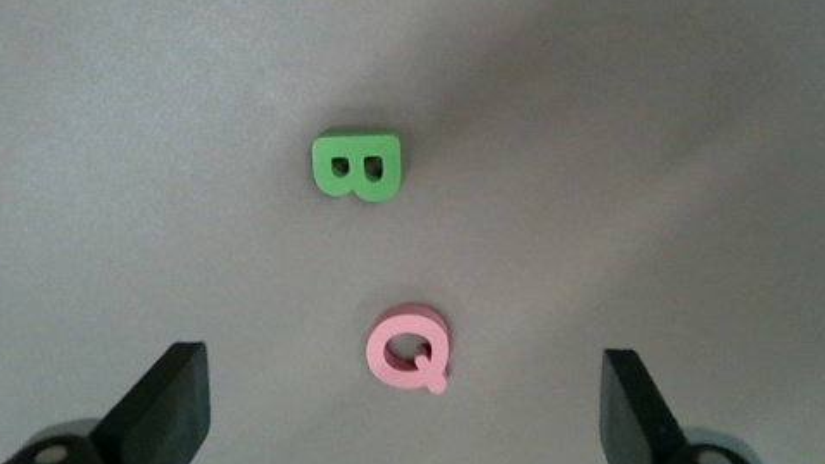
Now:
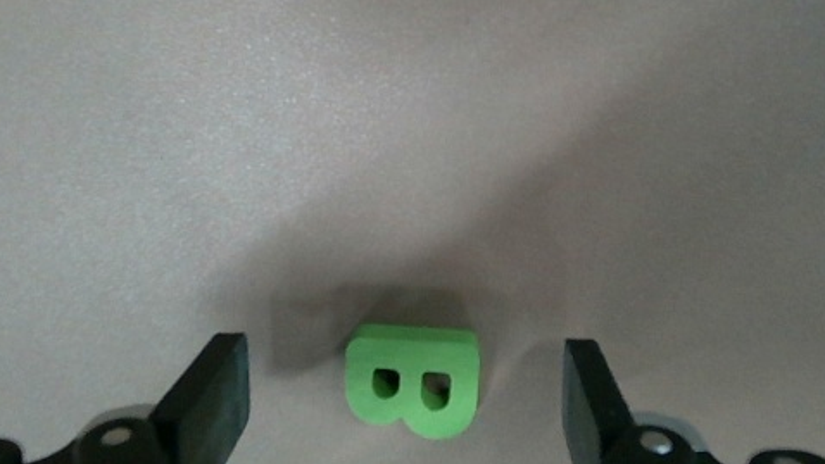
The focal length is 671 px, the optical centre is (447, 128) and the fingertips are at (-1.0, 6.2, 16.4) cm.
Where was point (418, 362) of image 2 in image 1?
[360, 150]
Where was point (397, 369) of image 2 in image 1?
[347, 157]
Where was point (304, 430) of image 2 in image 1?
[289, 205]
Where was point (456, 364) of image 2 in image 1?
[385, 149]
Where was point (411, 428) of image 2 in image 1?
[360, 196]
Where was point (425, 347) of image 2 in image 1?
[364, 140]
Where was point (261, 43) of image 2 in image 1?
out of view
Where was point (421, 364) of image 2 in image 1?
[362, 151]
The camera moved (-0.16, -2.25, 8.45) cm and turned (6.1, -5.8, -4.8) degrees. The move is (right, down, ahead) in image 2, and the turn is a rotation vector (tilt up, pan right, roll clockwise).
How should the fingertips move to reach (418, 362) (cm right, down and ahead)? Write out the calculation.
Match in image 1: (360, 150)
Lens distortion: small
Corrected for the turn = (360, 150) rotated by (-6.1, 5.8, 4.8) degrees = (423, 217)
Parallax in y = 217 − 362 = -145 px
Pixels from centre = 217 − 128 = 89 px
Depth = (focal length × move down − pixels from centre × move ahead) / parallax = (671 × (-2.25) − 89 × 8.45) / (-145) = (-1509.75 − 752.05) / (-145) = -2261.8 / (-145) = 15.6 cm
Right of the camera = (x − centre x) × depth / focal length = (418 − 447) × 15.6 / 671 = -0.7 cm
Down from the camera = (y − centre y) × depth / focal length = (362 − 128) × 15.6 / 671 = 5.4 cm
From the fingertips = (right, down, depth) − fingertips = (-0.7, 5.4, 15.6) − (-1.0, 6.2, 16.4) = (0.3, -0.8, -0.8) cm
Between the fingers? yes
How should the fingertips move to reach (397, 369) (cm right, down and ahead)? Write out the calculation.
Match in image 1: (347, 157)
Lens distortion: small
Corrected for the turn = (347, 157) rotated by (-6.1, 5.8, 4.8) degrees = (410, 223)
Parallax in y = 223 − 369 = -146 px
Pixels from centre = 223 − 128 = 95 px
Depth = (focal length × move down − pixels from centre × move ahead) / parallax = (671 × (-2.25) − 95 × 8.45) / (-146) = (-1509.75 − 802.75) / (-146) = -2312.5 / (-146) = 15.8 cm
Right of the camera = (x − centre x) × depth / focal length = (397 − 447) × 15.8 / 671 = -1.2 cm
Down from the camera = (y − centre y) × depth / focal length = (369 − 128) × 15.8 / 671 = 5.7 cm
From the fingertips = (right, down, depth) − fingertips = (-1.2, 5.7, 15.8) − (-1.0, 6.2, 16.4) = (-0.2, -0.5, -0.6) cm
Between the fingers? yes
